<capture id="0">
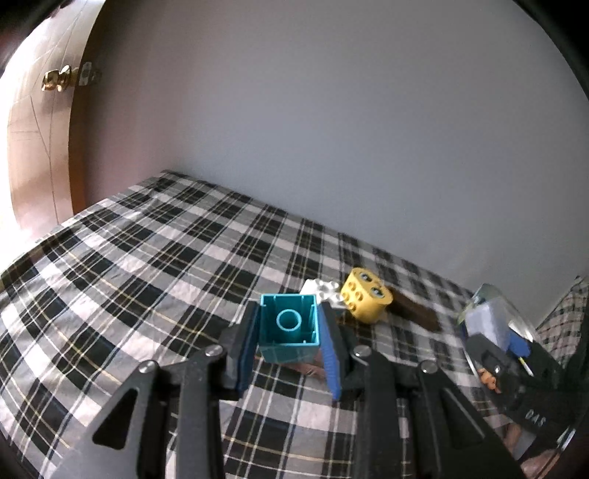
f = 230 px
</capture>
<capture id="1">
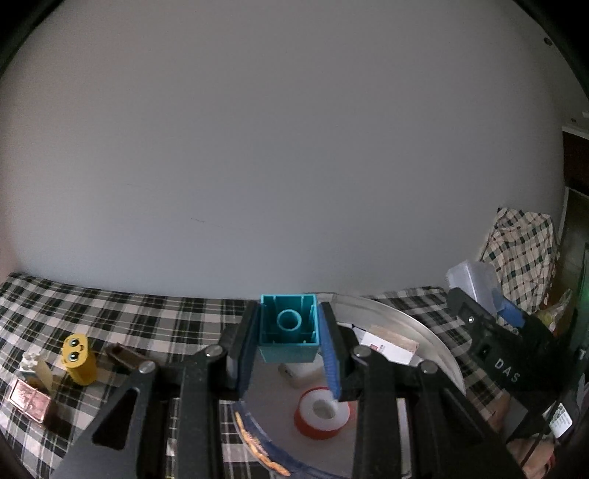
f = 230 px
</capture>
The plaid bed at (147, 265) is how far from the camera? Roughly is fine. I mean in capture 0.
~19 centimetres

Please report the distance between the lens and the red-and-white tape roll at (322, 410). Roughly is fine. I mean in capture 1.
~18 centimetres

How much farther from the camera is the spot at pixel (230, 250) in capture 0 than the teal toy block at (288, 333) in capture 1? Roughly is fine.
14 centimetres

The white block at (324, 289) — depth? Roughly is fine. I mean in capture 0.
~19 centimetres

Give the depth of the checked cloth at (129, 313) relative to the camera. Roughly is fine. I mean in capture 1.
~28 centimetres

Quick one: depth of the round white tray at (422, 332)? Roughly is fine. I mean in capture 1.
~26 centimetres

